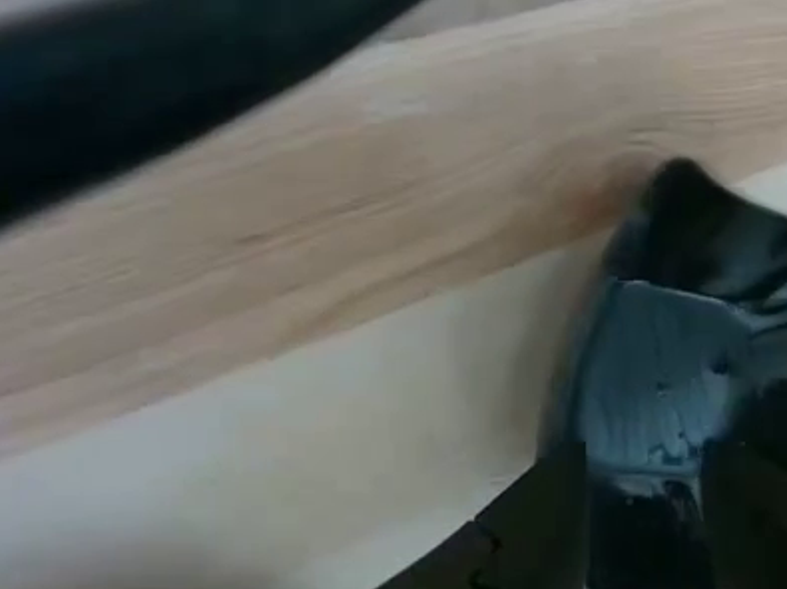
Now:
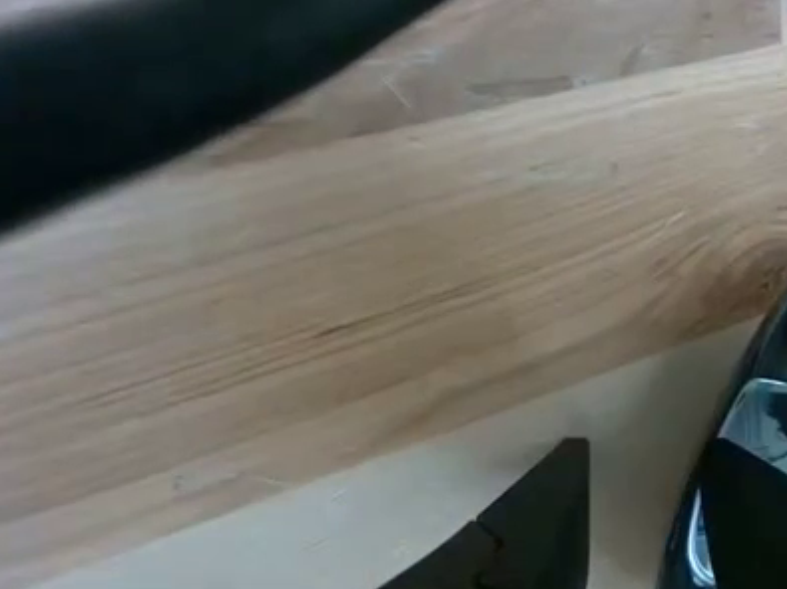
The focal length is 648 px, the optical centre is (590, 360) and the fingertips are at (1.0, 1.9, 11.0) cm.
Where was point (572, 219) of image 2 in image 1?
[443, 144]
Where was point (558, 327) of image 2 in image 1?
[445, 234]
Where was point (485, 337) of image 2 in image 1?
[381, 243]
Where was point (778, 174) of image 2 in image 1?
[622, 102]
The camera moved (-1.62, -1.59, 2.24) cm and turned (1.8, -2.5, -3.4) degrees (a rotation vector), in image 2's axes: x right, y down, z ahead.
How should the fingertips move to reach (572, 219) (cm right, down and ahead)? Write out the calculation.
Same point in image 1: (443, 144)
Lens distortion: small
Corrected for the turn = (443, 144) rotated by (-1.8, 2.5, 3.4) degrees = (486, 161)
Parallax in x = 486 - 572 = -86 px
Pixels from centre = 486 - 590 = -104 px
Depth = (focal length · move right - pixels from centre · move ahead) / parallax = (648 · (-1.62) - (-104) · 2.24) / (-86) = (-1049.76 - (-232.96)) / (-86) = -816.8 / (-86) = 9.5 cm
Right of the camera = (x - centre x) · depth / focal length = (572 - 590) · 9.5 / 648 = -0.3 cm
Down from the camera = (y - centre y) · depth / focal length = (219 - 360) · 9.5 / 648 = -2.1 cm
Offset = (right, down, depth) - fingertips = (-0.3, -2.1, 9.5) - (1.0, 1.9, 11.0) = (-1.3, -4.0, -1.5) cm
Would the fingertips close on that exact spot? no
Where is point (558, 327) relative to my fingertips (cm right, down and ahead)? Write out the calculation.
Same point in image 1: (445, 234)
Lens distortion: small
Corrected for the turn = (445, 234) rotated by (-1.8, 2.5, 3.4) degrees = (482, 249)
Parallax in y = 249 - 327 = -78 px
Pixels from centre = 249 - 360 = -111 px
Depth = (focal length · move down - pixels from centre · move ahead) / parallax = (648 · (-1.59) - (-111) · 2.24) / (-78) = (-1030.32 - (-248.64)) / (-78) = -781.68 / (-78) = 10.0 cm
Right of the camera = (x - centre x) · depth / focal length = (558 - 590) · 10.0 / 648 = -0.5 cm
Down from the camera = (y - centre y) · depth / focal length = (327 - 360) · 10.0 / 648 = -0.5 cm
Offset = (right, down, depth) - fingertips = (-0.5, -0.5, 10.0) - (1.0, 1.9, 11.0) = (-1.5, -2.4, -1.0) cm
Would the fingertips close on that exact spot? no
